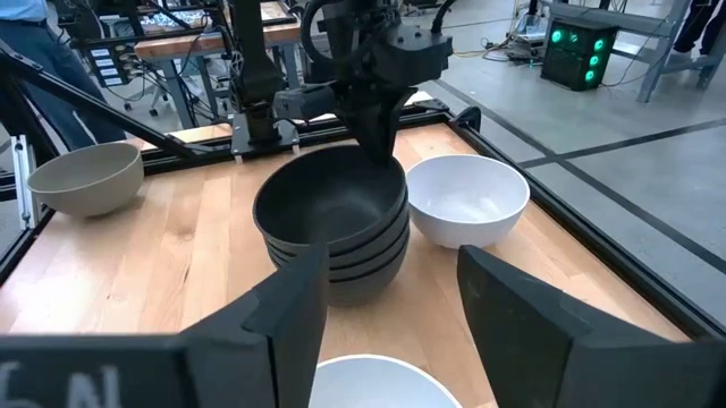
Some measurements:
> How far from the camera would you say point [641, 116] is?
281 cm
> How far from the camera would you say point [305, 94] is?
31 cm
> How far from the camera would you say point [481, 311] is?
9 cm
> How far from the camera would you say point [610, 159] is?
234 cm
